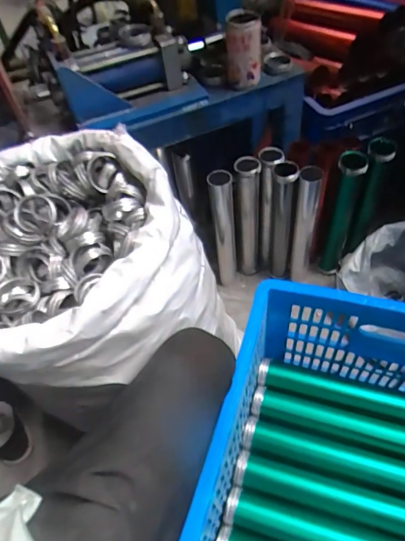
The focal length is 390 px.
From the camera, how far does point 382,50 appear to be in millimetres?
872

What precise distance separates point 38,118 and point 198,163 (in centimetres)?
34.7

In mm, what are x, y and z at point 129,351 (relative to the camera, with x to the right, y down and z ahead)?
(-94, 108, 512)

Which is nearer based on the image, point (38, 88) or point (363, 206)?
point (38, 88)

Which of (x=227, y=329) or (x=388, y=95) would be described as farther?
(x=388, y=95)

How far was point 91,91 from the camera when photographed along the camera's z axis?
70.1cm

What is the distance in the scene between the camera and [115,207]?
0.558 m

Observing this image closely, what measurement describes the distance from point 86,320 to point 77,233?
0.183 metres

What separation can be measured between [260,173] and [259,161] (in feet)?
0.091

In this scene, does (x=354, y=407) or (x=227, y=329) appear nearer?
(x=354, y=407)

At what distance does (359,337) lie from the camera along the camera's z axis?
638 millimetres

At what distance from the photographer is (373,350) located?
65.2 cm

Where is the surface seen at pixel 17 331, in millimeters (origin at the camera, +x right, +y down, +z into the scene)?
(-205, 70, 447)

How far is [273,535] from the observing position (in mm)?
548

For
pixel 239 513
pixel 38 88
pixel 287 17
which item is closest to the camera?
pixel 239 513

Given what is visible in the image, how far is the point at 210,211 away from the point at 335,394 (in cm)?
60.3

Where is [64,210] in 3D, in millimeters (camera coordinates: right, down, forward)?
(-224, -95, 665)

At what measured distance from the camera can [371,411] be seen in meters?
0.637

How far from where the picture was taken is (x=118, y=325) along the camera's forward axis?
0.472 meters

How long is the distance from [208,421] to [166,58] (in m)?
0.626

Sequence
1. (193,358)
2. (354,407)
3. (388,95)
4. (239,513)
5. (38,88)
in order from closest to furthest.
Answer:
(193,358), (239,513), (354,407), (38,88), (388,95)

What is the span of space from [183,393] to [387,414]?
39.2cm

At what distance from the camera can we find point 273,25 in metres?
1.051
